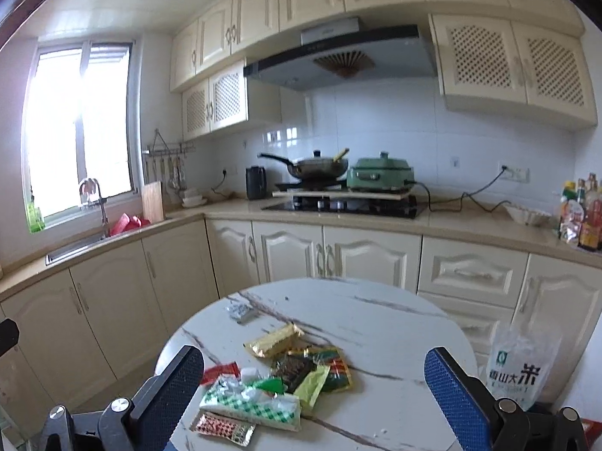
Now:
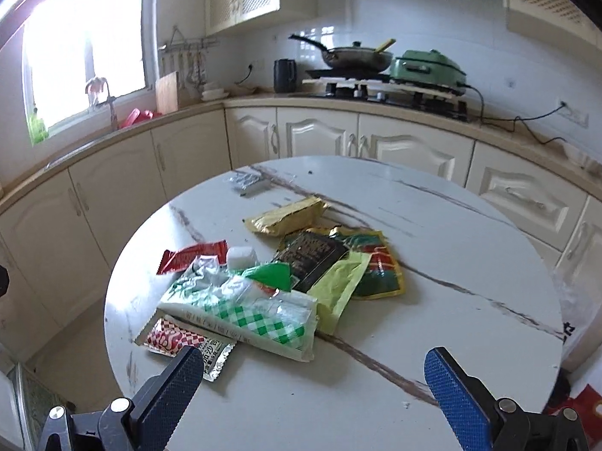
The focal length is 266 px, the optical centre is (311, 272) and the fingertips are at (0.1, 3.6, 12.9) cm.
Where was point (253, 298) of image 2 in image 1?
[262, 400]
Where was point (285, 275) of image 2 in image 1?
[279, 384]
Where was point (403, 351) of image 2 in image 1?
[354, 420]
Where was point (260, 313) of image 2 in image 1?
[268, 407]
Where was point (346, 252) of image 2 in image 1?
[315, 366]
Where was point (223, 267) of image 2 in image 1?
[239, 381]
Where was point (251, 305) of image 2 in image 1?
[262, 403]
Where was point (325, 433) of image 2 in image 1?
out of view
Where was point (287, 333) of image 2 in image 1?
[285, 416]
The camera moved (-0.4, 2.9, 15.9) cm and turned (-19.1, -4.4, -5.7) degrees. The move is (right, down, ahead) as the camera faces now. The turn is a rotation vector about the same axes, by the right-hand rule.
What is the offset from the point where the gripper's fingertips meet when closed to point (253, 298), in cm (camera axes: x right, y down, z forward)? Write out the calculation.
Same point in image 1: (262, 400)
Lens distortion: too large to triangulate
Depth by eye ≈ 20.2 cm
Right of the camera ≈ -4.6 cm
Down from the camera ≈ 2.0 cm
Offset = (right, down, depth) - fingertips = (-4.6, 2.0, 20.2) - (0.1, 3.6, 12.9) = (-4.7, -1.6, 7.3) cm
Would closing now pinch that exact spot? no
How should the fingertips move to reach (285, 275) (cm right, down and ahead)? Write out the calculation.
Same point in image 1: (279, 384)
Lens distortion: too large to triangulate
Depth by eye ≈ 21.6 cm
Right of the camera = (x - centre x) * depth / focal length = (285 - 311) * 21.6 / 266 = -2.1 cm
Down from the camera = (y - centre y) * depth / focal length = (275 - 272) * 21.6 / 266 = 0.2 cm
Offset = (right, down, depth) - fingertips = (-2.1, 0.2, 21.6) - (0.1, 3.6, 12.9) = (-2.2, -3.4, 8.7) cm
Would closing now pinch that exact spot? no
